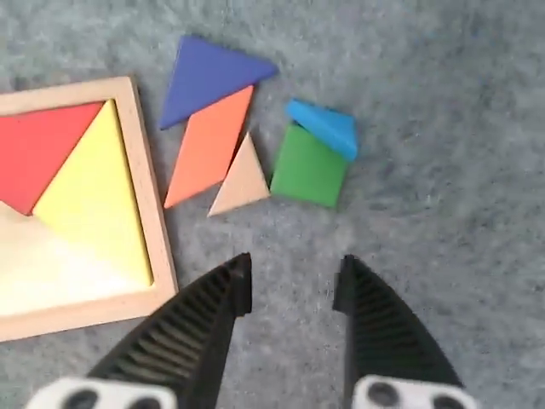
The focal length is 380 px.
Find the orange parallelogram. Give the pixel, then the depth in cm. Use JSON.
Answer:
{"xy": [209, 145], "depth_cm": 18.9}

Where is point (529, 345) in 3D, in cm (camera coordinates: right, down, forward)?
(14.3, 8.1, 22.1)

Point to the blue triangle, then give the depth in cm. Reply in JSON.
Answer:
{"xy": [209, 77], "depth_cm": 18.3}

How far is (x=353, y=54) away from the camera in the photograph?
0.633 ft

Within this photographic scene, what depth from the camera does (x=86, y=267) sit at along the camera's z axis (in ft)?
0.660

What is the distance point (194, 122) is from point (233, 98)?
22 millimetres

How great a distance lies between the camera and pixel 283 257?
0.207 meters

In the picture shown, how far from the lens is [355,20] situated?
190mm

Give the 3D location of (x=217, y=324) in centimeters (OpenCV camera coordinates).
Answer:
(-1.6, 2.9, 9.5)

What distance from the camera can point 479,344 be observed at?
21.9cm

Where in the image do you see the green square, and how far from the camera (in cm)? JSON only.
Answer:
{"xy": [308, 166], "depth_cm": 19.4}

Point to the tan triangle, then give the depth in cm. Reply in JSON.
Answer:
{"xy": [240, 179], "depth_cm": 19.3}

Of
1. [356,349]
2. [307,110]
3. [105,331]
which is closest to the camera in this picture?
[356,349]

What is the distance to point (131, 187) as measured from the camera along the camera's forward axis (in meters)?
0.191

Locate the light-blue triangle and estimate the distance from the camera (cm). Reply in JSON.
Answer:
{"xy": [324, 127], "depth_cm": 17.9}

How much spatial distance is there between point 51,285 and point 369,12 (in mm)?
214

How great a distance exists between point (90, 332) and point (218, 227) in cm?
9.0

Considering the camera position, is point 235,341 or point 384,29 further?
point 235,341

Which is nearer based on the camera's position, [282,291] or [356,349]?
[356,349]

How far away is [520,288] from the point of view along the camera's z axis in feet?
0.705

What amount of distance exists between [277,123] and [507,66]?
12.1 cm

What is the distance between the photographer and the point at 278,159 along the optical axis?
194 mm
